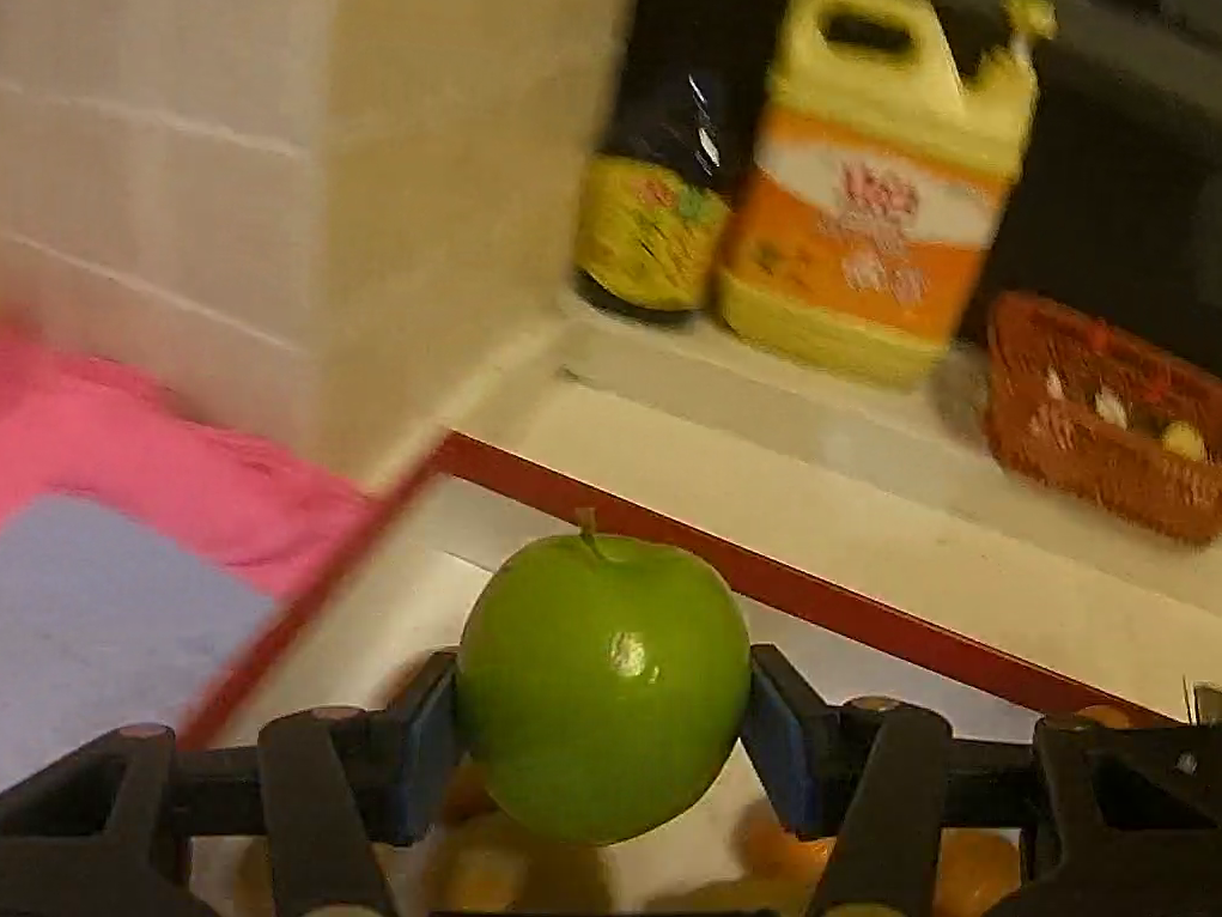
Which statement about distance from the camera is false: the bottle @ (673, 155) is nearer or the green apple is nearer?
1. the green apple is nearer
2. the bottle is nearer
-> 2.
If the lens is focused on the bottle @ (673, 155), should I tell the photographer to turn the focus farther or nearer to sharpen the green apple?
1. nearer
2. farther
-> 1.
